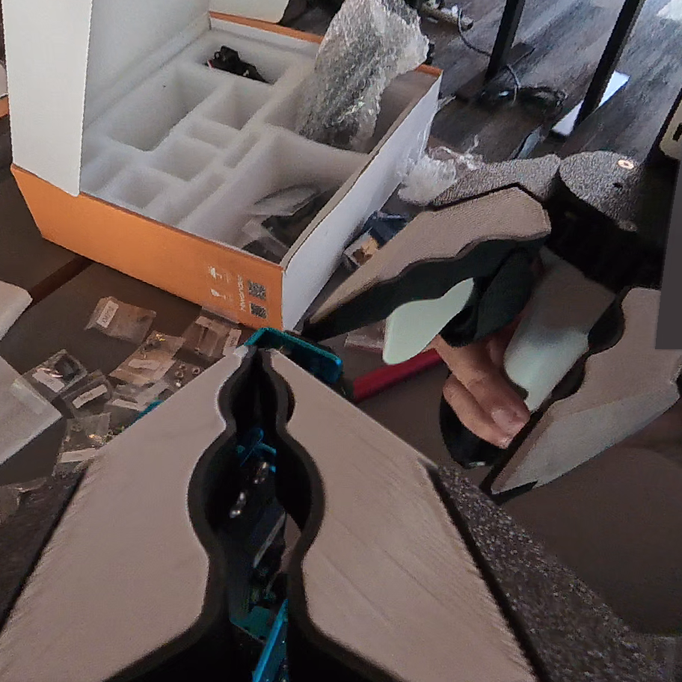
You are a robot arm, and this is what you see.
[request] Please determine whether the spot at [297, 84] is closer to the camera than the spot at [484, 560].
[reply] No
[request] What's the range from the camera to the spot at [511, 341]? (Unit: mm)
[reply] About 245 millimeters
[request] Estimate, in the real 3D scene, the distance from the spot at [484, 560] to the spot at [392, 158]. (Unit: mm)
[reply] About 576 millimeters
